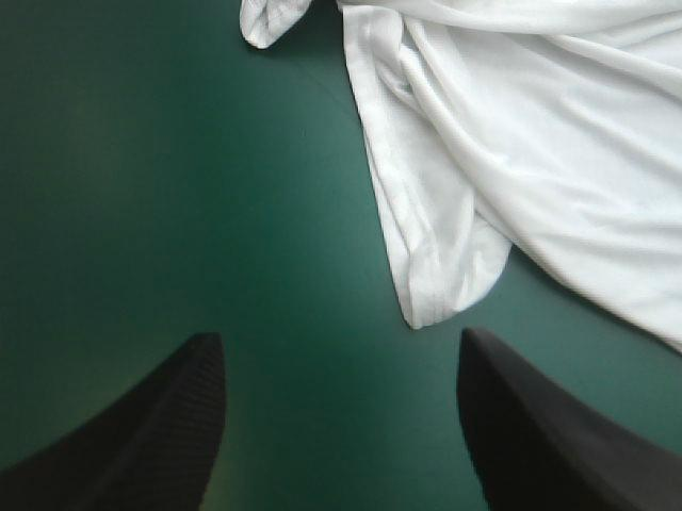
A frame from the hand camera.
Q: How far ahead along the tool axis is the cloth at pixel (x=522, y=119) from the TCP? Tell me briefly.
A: Something like 27.5 cm.
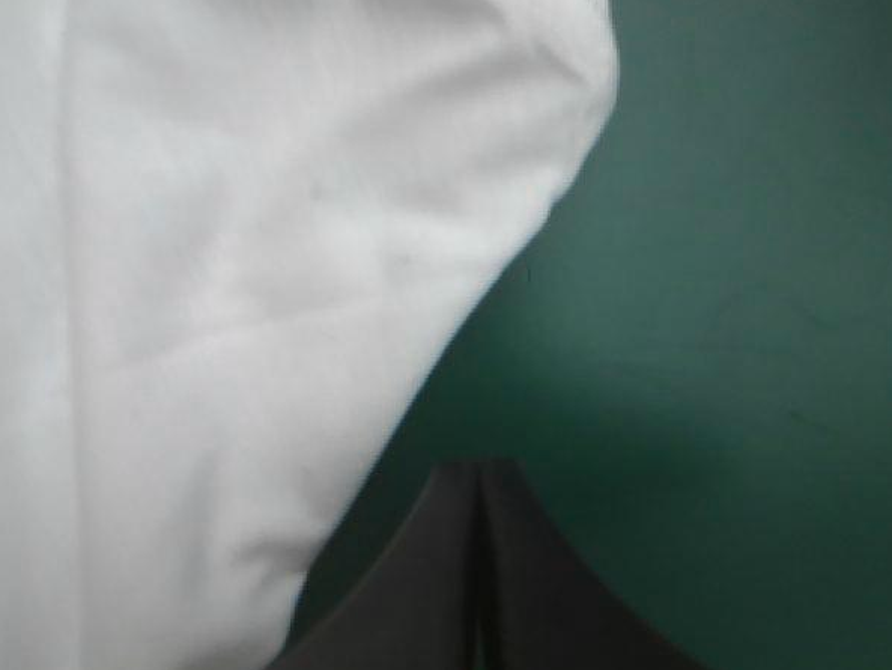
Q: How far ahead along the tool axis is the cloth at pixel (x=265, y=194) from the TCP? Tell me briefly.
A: Something like 3.3 cm.
